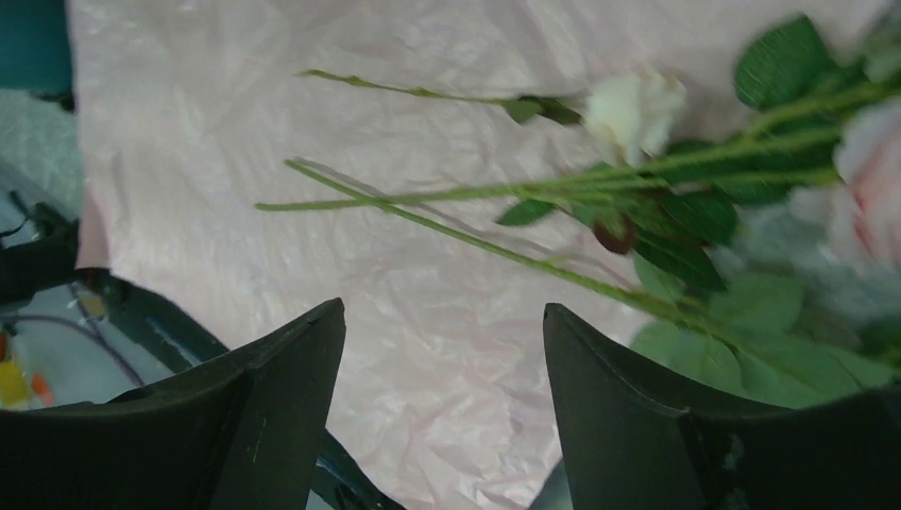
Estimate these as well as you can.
Question: Swinging the camera left or right would put the bloom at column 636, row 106 farther from the centre of view. Which is it?
Answer: left

Question: Is the bloom most distant from the left or right edge of the photo?
Answer: left

Question: Ranked by vertical place in the image, with rank 1 nearest the top edge, which of the bloom or the pink rose at column 859, row 206 has the lower-numbered rank?
Answer: the bloom

Question: A curtain is raised over the photo from its bottom edge. Which of the pink rose at column 859, row 206 or the bloom gets covered first?
Answer: the pink rose

